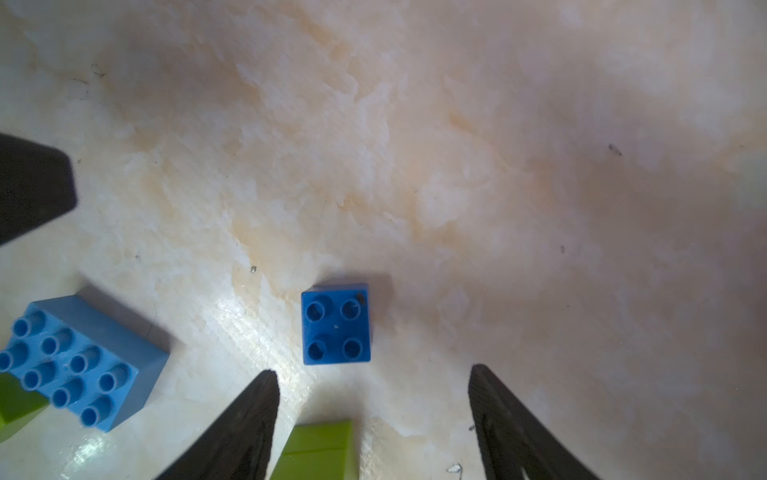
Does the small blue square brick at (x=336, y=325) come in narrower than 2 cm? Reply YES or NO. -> NO.
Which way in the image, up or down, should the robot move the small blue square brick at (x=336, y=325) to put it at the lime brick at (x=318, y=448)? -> Down.
